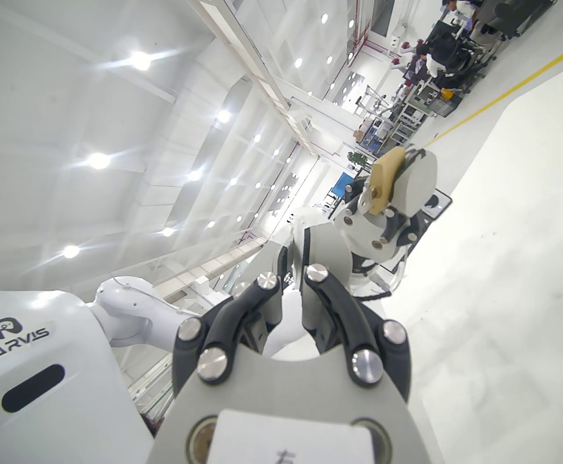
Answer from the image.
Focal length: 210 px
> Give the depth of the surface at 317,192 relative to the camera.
684.0 centimeters
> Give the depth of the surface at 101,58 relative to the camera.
221.4 centimeters
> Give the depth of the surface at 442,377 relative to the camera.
25.5 centimeters
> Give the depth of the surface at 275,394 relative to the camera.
6.0 centimeters
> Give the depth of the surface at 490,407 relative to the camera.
17.8 centimeters
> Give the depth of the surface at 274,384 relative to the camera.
6.2 centimeters
